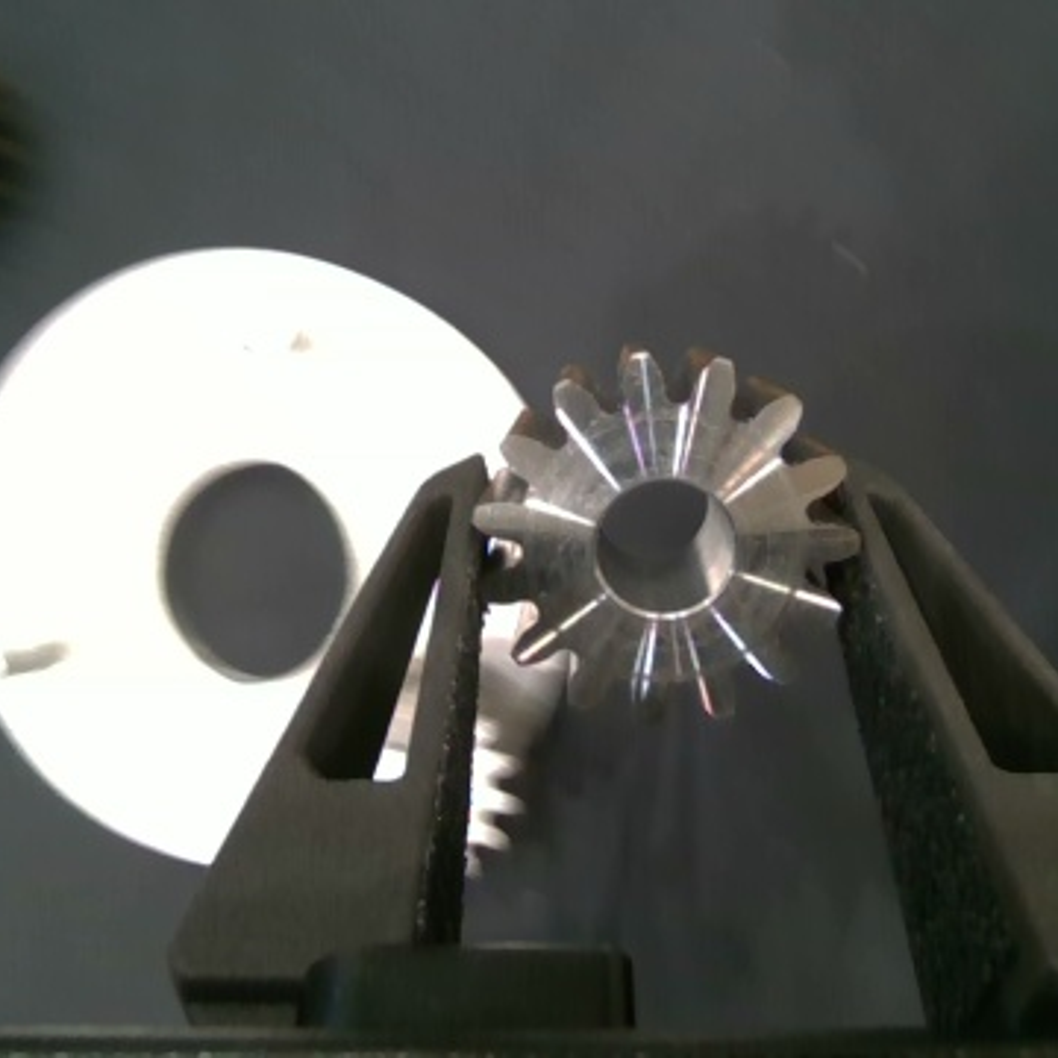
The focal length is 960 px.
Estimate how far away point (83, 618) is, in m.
0.213
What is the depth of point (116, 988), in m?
0.231
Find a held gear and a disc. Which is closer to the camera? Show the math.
Held gear: at (671, 559), depth ≈ 11.2 cm
Disc: at (92, 636), depth ≈ 21.3 cm
Depths: 11.2 < 21.3
Closer to the camera: held gear
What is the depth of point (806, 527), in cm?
10.2
